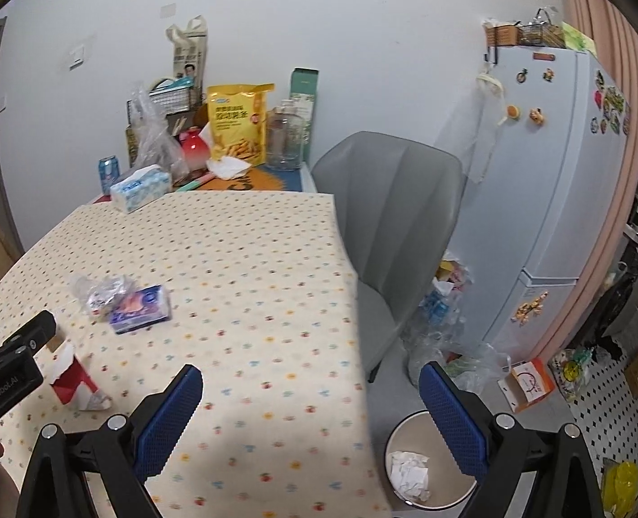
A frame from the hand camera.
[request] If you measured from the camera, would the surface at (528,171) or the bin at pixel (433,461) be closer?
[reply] the bin at pixel (433,461)
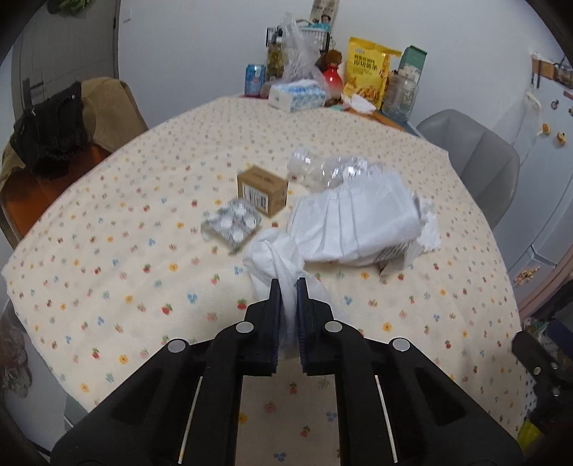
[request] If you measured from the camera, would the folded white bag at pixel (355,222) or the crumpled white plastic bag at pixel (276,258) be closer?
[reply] the crumpled white plastic bag
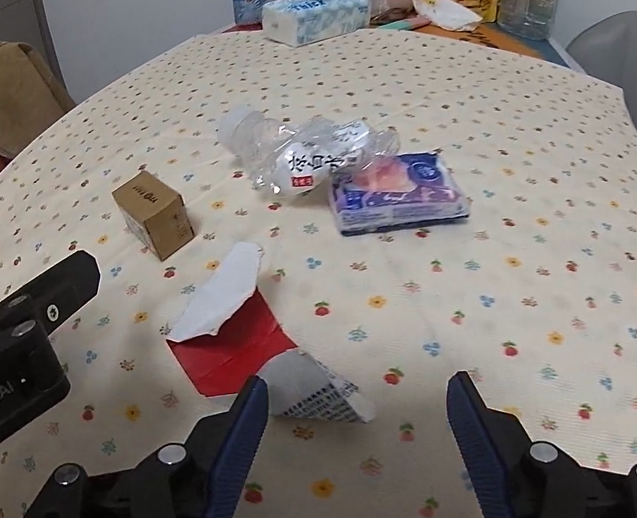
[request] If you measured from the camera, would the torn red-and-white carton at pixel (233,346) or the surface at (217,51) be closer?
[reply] the torn red-and-white carton at pixel (233,346)
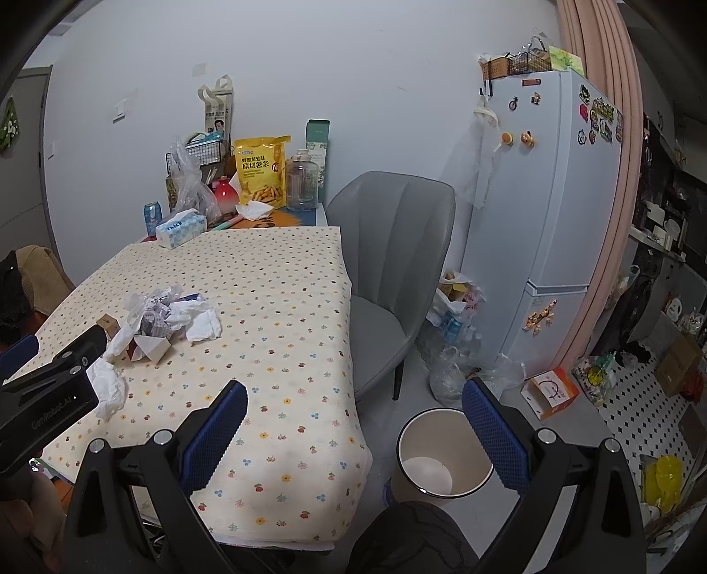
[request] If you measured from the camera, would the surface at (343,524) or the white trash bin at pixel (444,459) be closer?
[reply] the surface at (343,524)
